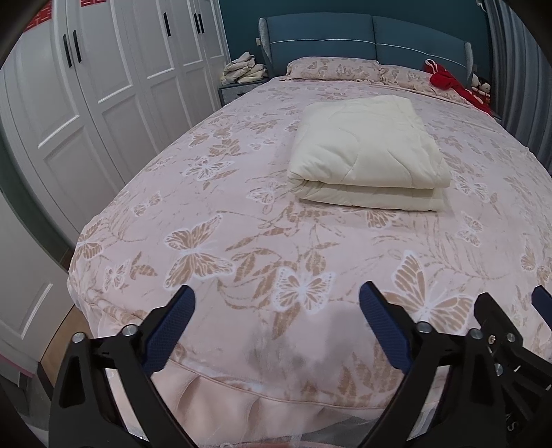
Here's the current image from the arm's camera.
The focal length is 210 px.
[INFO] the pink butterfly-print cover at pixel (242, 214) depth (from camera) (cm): 33.4
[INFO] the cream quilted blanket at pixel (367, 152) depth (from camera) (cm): 26.2
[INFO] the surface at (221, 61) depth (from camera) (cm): 160.3
